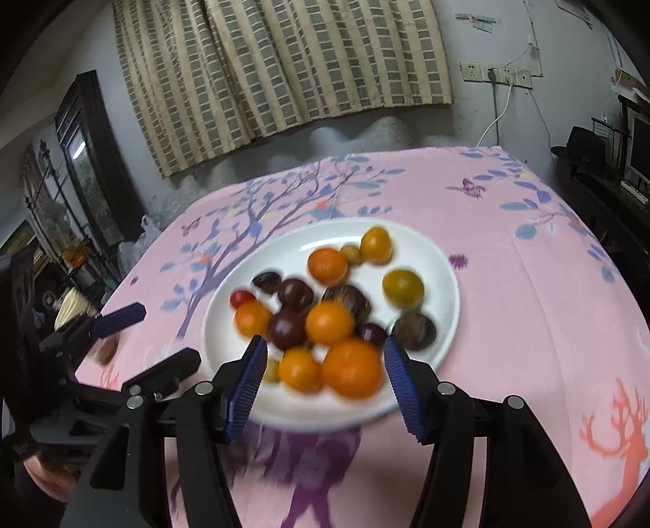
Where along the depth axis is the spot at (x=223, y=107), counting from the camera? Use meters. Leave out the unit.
0.720
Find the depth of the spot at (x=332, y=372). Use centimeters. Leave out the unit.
16.6
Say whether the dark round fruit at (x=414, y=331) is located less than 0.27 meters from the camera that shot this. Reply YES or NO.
YES
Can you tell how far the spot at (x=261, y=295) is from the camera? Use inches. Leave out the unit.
11.5
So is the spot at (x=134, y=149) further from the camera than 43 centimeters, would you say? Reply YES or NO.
YES
